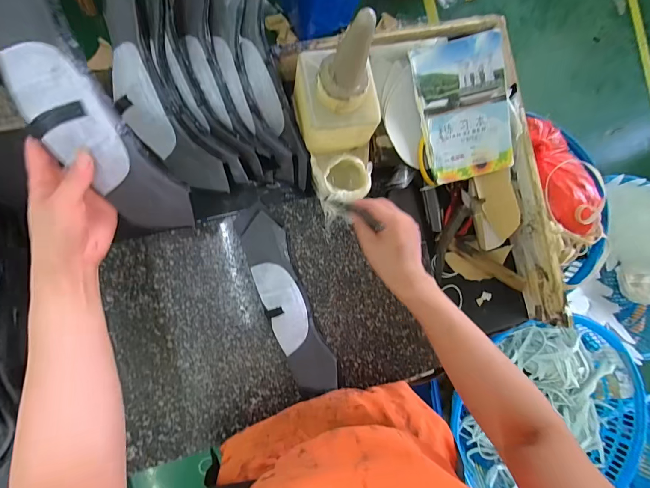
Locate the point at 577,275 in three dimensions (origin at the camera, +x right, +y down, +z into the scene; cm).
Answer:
(60.8, 7.4, 81.6)

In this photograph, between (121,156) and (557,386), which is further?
(557,386)

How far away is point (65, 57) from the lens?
1.004 feet

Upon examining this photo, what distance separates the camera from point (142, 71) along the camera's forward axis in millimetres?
407

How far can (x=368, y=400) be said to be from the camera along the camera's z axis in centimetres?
46.5

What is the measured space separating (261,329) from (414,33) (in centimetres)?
53.0

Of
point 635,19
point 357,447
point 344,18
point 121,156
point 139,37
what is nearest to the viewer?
point 357,447

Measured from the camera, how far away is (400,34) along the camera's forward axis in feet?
1.758

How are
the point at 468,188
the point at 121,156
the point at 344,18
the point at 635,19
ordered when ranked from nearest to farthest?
the point at 121,156
the point at 468,188
the point at 344,18
the point at 635,19

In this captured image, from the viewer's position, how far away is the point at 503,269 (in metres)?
0.611

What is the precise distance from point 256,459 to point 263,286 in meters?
0.228

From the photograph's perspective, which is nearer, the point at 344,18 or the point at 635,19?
the point at 344,18

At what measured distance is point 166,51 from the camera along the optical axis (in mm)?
416

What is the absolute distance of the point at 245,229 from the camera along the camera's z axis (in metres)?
0.545

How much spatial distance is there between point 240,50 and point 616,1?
1.884 meters

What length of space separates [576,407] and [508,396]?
27.64 inches

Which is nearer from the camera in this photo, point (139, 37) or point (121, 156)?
point (121, 156)

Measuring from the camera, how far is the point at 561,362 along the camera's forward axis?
80.6cm

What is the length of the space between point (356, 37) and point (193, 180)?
291mm

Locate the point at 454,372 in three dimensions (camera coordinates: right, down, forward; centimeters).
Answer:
(15.0, 14.9, 39.3)

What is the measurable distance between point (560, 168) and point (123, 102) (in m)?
0.850

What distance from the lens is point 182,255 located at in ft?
1.739

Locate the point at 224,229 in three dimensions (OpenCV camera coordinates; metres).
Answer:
(-0.161, -0.023, 0.542)
